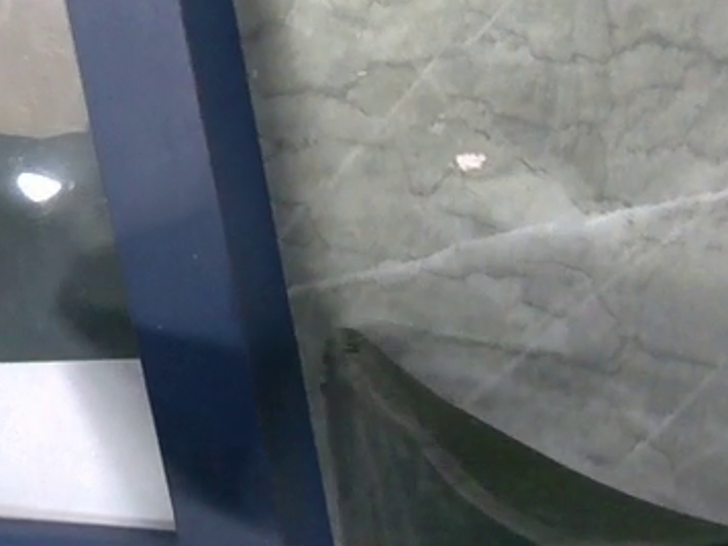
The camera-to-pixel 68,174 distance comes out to 0.16 meters.
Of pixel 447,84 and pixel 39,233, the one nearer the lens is pixel 447,84.
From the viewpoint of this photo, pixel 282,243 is 0.15 meters away.
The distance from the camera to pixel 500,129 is 0.14 meters.
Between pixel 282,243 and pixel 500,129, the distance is 0.04 meters.
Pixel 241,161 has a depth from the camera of 0.14 meters.
